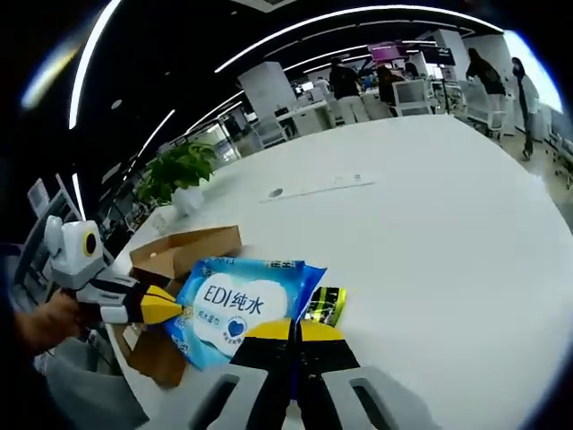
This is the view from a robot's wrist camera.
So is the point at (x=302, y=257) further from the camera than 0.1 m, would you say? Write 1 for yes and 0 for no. 1
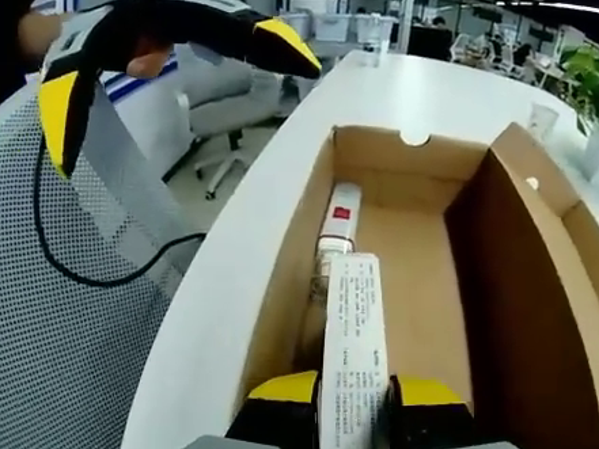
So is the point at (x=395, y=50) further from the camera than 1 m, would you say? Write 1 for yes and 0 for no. 1
